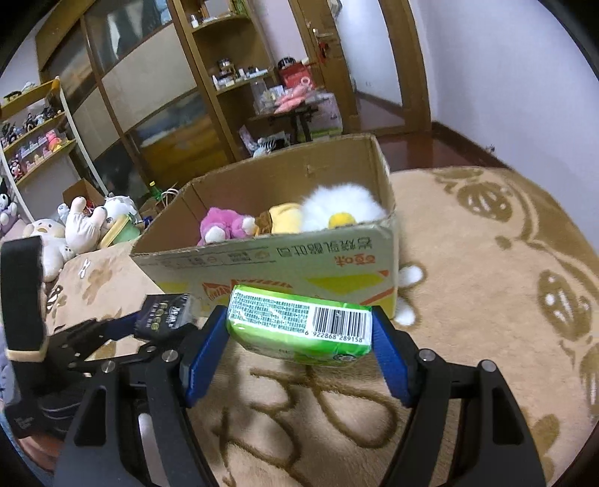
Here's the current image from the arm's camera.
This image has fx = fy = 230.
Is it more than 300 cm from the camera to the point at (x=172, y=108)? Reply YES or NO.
NO
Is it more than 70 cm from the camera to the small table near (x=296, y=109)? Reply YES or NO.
YES
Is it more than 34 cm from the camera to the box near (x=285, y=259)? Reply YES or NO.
NO
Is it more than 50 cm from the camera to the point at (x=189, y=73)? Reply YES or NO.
YES
